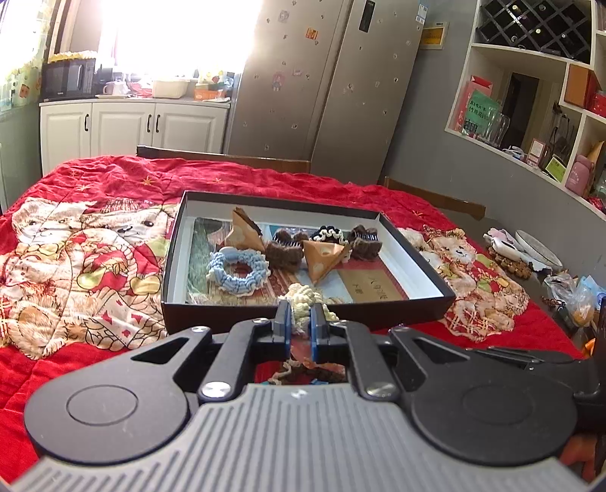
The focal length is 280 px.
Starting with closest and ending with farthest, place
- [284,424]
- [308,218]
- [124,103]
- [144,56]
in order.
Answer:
[284,424], [308,218], [124,103], [144,56]

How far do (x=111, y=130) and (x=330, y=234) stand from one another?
172.0cm

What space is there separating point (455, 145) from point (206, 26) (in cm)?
186.8

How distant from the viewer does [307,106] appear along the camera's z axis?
1.32m

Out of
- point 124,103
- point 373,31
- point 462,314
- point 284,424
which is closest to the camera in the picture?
point 284,424

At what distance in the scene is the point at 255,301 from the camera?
0.895 ft

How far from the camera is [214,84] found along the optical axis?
1.58 meters

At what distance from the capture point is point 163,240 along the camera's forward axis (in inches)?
12.81

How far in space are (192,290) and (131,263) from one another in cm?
8.7

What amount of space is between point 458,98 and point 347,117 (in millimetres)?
612

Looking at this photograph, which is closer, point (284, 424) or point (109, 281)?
point (284, 424)

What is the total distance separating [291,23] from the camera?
3.477 ft

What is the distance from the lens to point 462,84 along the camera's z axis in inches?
43.02

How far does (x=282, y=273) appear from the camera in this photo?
0.32 meters

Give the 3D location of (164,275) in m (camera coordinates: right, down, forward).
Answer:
(-0.117, 0.030, 0.224)

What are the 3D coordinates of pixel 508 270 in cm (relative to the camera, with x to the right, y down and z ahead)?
(50.4, 7.2, 54.4)

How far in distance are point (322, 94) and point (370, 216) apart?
1.10 meters

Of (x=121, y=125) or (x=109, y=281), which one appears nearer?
(x=109, y=281)

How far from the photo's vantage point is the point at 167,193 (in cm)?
43.0

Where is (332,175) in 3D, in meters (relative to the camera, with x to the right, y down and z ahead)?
(0.183, -0.372, 1.557)

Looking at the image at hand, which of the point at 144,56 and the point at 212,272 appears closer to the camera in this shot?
the point at 212,272

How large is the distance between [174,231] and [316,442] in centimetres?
28.7

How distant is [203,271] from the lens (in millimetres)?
290
